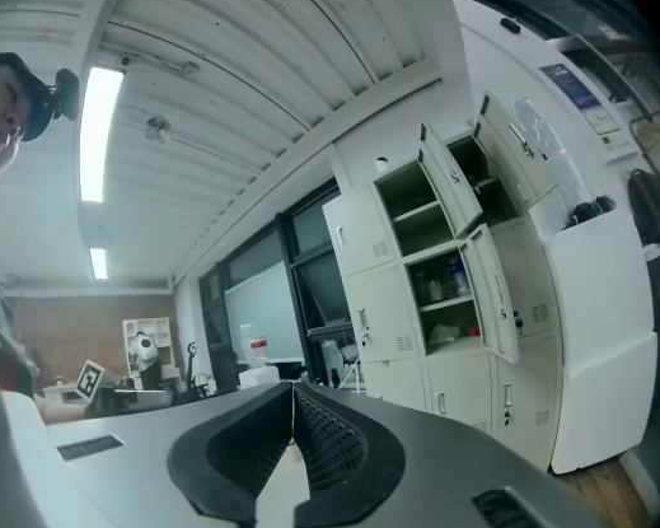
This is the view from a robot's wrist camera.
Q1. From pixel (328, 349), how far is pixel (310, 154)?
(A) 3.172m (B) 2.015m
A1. B

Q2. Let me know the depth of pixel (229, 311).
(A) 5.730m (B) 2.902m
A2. B

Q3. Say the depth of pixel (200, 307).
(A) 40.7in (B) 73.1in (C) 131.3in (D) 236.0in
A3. C

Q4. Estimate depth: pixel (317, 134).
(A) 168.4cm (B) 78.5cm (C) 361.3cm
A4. A

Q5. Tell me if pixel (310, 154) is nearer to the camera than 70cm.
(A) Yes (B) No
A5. B

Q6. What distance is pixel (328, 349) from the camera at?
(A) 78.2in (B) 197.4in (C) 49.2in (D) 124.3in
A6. A

